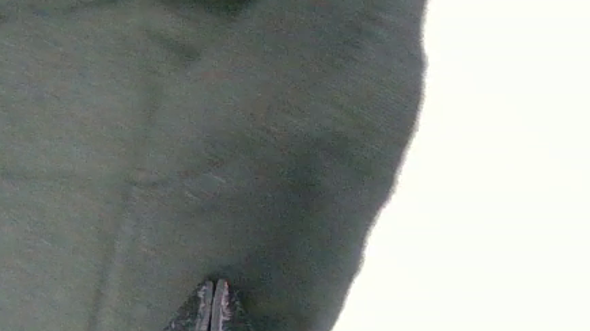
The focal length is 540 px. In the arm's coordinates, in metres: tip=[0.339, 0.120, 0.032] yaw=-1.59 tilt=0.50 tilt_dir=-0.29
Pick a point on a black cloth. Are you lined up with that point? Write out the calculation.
Black cloth: pixel (64, 118)
Going straight down, the gripper lands at: (207, 264)
Gap right in the image ≈ -0.037 m
Gap up in the image ≈ 0.048 m
Image right, in the arm's axes = (cos(yaw), sin(yaw)) = (cos(-1.59), sin(-1.59)) = (-0.019, -1.000)
Image up, in the arm's axes = (-sin(yaw), cos(yaw)) = (1.000, -0.019)
Move = gap right × image right + gap up × image up = -0.037 × (-0.019, -1.000) + 0.048 × (1.000, -0.019) = (0.049, 0.036) m
Goal = tip + move = (0.339, 0.120) + (0.049, 0.036) = (0.388, 0.156) m
Length of the move = √(0.049² + 0.036²) = 0.061 m
Lined up (within 0.02 m)? 0.061 ≥ 0.02, so no
